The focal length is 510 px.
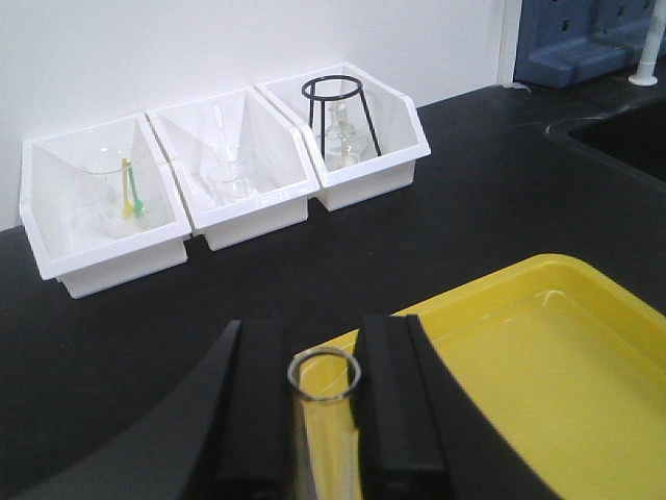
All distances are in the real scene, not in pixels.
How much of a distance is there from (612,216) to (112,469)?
0.659 meters

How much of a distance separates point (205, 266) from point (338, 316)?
0.600 ft

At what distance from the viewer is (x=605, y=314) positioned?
472 millimetres

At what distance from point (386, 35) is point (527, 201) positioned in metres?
0.356

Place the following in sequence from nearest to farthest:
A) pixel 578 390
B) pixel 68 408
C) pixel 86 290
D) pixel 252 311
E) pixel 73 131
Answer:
1. pixel 578 390
2. pixel 68 408
3. pixel 252 311
4. pixel 86 290
5. pixel 73 131

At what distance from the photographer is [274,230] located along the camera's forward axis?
0.647 meters

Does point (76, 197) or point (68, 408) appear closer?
point (68, 408)

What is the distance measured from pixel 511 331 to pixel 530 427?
0.098m

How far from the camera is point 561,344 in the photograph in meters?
0.465

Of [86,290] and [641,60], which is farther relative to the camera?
[641,60]

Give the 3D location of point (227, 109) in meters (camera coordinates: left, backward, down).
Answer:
(0.139, -0.752, -0.173)

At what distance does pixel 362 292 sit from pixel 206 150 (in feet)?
1.188

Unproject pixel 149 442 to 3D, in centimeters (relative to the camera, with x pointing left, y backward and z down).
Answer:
(2.4, -7.3, 3.0)

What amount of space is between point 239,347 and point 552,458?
366 mm

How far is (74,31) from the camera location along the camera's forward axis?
629 millimetres

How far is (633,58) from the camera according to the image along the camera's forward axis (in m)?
0.925

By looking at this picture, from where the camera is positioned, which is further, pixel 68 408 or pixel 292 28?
pixel 292 28

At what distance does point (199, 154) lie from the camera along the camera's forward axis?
2.506 feet

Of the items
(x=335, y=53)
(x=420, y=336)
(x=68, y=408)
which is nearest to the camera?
(x=420, y=336)

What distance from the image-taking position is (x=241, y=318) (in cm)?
52.9

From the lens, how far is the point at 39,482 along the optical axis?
0.404 m

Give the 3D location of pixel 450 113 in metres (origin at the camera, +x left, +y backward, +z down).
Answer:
(-0.221, -0.883, -0.197)

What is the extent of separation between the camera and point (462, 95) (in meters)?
0.934
